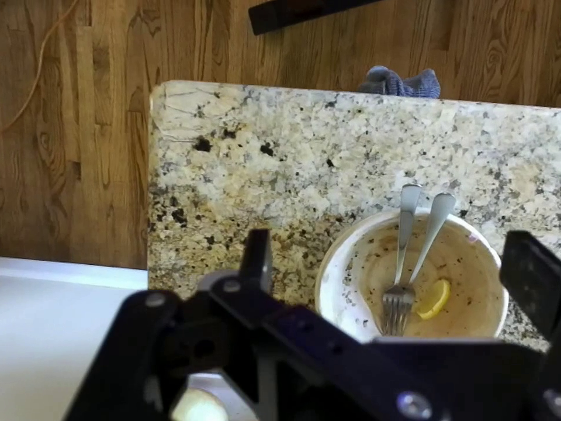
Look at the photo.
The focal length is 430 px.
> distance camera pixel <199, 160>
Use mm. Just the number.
534
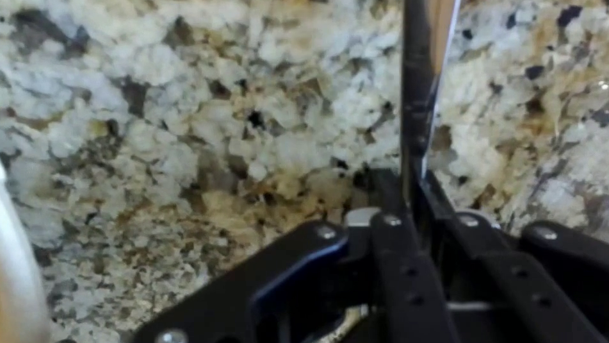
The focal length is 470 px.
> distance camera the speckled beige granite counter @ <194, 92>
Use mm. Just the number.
153
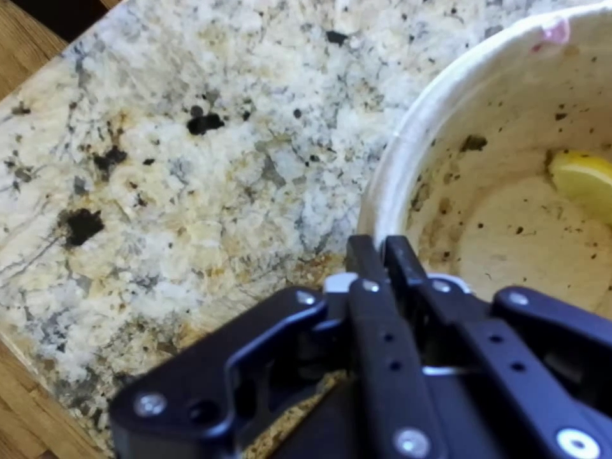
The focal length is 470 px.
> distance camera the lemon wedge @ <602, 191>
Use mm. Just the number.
221
